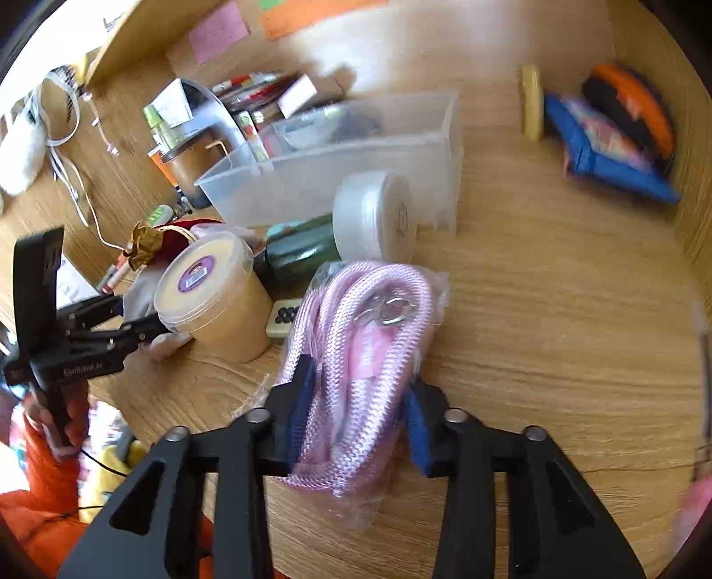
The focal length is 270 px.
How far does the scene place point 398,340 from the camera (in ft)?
0.34

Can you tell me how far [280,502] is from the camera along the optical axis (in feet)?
0.34

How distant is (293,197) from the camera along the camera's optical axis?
22.1 cm

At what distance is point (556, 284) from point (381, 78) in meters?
0.36

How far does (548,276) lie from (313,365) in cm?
14.9

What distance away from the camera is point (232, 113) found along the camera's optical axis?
12.14 inches

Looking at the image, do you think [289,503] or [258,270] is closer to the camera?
[289,503]

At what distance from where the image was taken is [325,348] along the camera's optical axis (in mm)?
110

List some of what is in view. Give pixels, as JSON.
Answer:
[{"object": "bagged pink cord", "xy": [356, 356]}]

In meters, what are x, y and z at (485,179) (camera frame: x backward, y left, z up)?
(-0.222, -0.126, 0.111)

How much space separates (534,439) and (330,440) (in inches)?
2.80

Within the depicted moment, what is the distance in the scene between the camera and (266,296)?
0.553 ft

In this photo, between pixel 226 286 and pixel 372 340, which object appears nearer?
pixel 372 340

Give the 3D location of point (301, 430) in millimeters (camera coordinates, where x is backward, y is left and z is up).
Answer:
(-81, 17, -44)

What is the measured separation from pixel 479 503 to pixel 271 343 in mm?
150

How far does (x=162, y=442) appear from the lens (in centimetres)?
5.8

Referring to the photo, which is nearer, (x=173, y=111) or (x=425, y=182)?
(x=425, y=182)

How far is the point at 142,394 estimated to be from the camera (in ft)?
0.56
